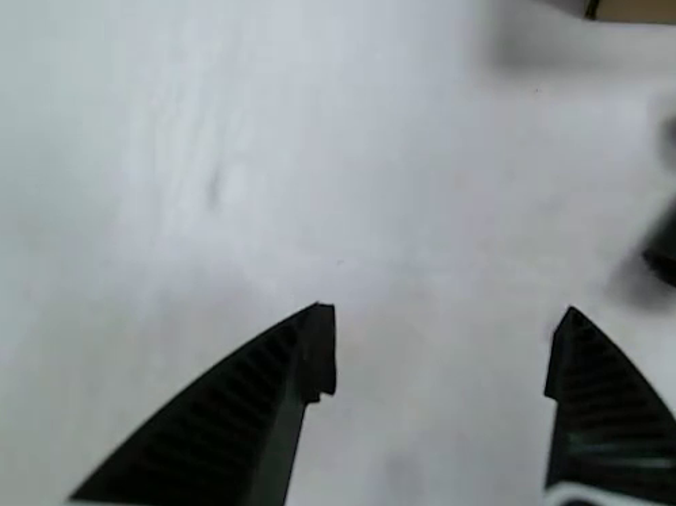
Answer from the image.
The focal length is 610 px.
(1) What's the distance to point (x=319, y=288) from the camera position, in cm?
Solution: 17.9
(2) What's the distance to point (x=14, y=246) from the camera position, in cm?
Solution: 19.6
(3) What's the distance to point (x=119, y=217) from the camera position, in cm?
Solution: 19.5
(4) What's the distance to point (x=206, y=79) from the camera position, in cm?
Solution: 20.8
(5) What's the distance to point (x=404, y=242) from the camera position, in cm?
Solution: 18.0
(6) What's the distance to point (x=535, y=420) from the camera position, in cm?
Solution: 16.0
